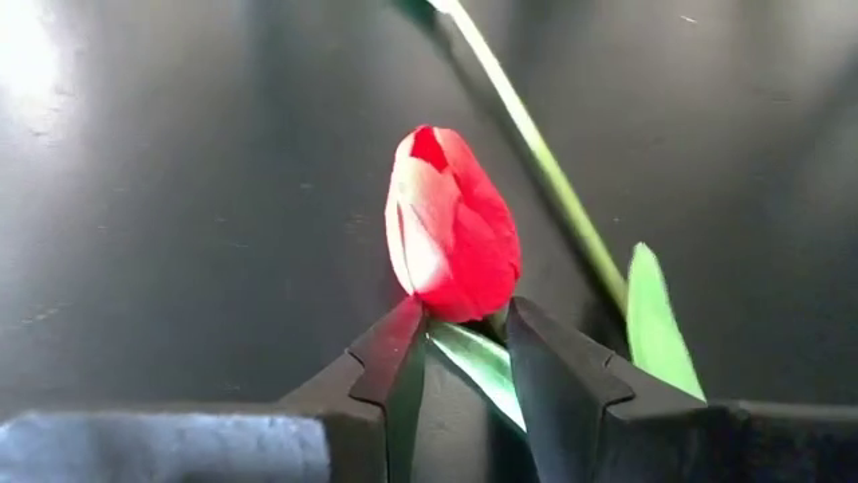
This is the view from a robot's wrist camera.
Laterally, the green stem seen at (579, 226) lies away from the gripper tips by 3.2 cm right.
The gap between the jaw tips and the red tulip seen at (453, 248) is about 2.2 cm.
